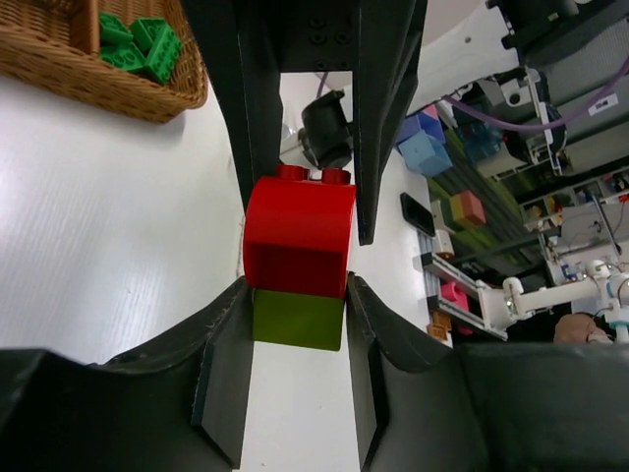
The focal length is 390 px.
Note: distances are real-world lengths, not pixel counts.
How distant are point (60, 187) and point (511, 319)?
1048 mm

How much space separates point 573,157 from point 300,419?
596.3 centimetres

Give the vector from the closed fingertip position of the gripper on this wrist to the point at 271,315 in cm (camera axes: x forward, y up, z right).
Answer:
(-1.6, -0.9, -0.9)

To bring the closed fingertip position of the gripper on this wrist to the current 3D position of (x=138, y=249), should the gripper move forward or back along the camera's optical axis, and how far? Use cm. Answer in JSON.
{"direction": "forward", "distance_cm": 24.6}

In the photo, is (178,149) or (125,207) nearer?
(125,207)

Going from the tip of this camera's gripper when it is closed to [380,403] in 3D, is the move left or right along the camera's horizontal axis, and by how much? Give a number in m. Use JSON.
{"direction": "right", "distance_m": 0.018}

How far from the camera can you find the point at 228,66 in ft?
0.391

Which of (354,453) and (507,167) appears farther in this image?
(507,167)

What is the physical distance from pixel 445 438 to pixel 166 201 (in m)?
0.441

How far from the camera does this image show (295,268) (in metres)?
0.124

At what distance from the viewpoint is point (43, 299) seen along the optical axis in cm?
31.8

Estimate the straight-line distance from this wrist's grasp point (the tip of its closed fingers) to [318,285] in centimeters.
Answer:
2.3

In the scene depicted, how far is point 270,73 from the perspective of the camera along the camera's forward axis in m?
0.151

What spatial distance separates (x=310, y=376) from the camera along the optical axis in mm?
512

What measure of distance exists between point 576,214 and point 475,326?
2845 millimetres

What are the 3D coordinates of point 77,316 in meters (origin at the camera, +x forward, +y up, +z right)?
(0.332, -0.069, -0.210)

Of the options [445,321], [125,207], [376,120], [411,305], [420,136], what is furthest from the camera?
[420,136]

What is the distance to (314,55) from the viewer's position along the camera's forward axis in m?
0.164

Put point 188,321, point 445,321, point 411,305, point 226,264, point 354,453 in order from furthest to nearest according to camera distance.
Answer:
point 445,321, point 411,305, point 354,453, point 226,264, point 188,321

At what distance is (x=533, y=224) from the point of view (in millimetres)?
5622

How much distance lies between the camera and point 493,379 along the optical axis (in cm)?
3.4

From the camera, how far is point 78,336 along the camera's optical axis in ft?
1.076

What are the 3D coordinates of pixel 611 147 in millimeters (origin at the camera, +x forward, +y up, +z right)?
(4838, 1122, 3726)

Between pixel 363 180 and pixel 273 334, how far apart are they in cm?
6.2

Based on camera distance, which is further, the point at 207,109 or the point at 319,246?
the point at 207,109

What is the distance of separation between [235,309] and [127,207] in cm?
34.5

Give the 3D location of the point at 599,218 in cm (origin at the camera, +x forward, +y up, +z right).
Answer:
(281.3, 13.0, 207.2)
